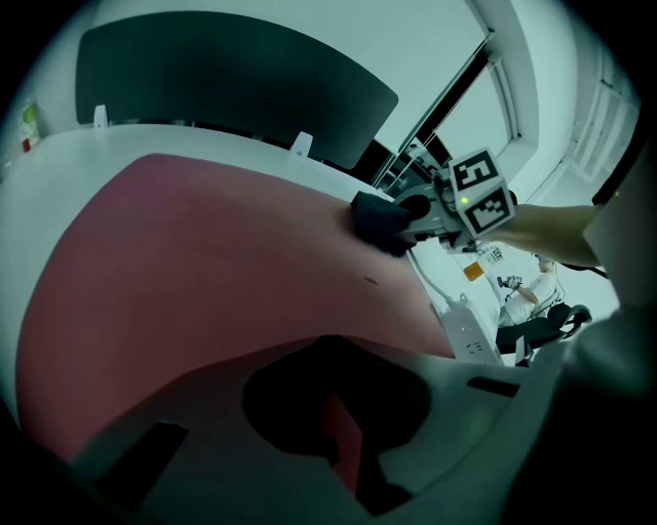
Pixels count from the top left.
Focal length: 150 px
Give the 3D distance separating the cloth near [383, 223] and pixel [270, 237]. A rough figure will do.
=> 6 inches.
What's the z-distance of pixel [260, 157] from the camera? A rough figure will do.
=> 9 inches.
Please give distance of pixel [261, 292] from pixel [381, 135]. A rough figure will do.
=> 26 inches.
In the actual world, pixel [454, 217] is how far from pixel [228, 358]? A rough figure will do.
=> 11 inches.
